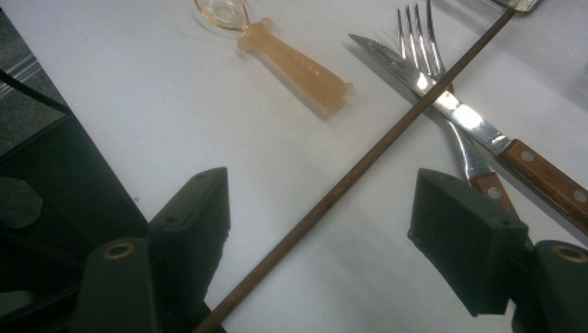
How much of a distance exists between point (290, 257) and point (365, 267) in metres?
0.037

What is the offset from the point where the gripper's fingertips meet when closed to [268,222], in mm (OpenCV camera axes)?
(-22, 23, 47)

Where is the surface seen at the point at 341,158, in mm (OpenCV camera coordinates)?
(27, -4, 167)

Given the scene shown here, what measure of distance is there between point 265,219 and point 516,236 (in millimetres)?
115

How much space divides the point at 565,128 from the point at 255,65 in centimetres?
17.9

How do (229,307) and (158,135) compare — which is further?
(158,135)

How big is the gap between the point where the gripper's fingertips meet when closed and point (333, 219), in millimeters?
50

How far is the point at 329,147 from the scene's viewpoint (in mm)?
170

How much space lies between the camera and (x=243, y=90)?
188 millimetres

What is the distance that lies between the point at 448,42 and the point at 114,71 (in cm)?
21.9

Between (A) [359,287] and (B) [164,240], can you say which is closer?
(B) [164,240]

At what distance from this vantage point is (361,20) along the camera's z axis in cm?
19.8

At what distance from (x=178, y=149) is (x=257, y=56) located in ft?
0.255

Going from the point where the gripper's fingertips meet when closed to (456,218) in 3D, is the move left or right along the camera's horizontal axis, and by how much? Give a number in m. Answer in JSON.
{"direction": "right", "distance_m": 0.033}

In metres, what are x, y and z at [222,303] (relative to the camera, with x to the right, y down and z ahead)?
(-0.035, 0.067, 0.147)

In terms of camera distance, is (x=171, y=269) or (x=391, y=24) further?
(x=391, y=24)

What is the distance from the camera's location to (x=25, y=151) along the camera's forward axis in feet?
1.124

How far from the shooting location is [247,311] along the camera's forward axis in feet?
0.479

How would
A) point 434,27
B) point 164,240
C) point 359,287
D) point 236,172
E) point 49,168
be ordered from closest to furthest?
point 164,240
point 359,287
point 236,172
point 434,27
point 49,168

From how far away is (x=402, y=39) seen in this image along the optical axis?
0.190 metres

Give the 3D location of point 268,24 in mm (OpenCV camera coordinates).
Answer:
(-16, -92, 195)

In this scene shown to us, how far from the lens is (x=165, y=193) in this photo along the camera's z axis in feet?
0.557

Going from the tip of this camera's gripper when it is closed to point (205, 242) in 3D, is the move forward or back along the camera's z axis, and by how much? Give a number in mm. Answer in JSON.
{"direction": "back", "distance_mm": 35}

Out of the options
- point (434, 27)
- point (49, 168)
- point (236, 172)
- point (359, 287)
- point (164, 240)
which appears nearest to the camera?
point (164, 240)

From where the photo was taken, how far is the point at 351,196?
16.0 cm

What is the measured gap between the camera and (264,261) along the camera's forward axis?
0.151 metres

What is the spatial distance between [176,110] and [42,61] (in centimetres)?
11.5
